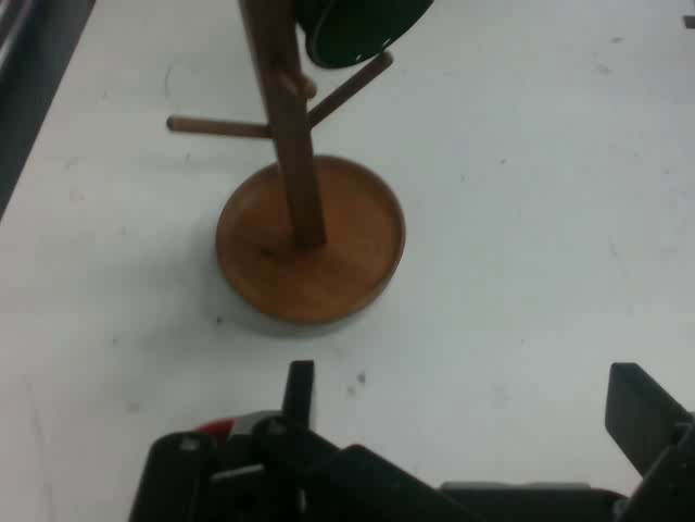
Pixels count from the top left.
* **distance camera to the green mug:** 37 cm.
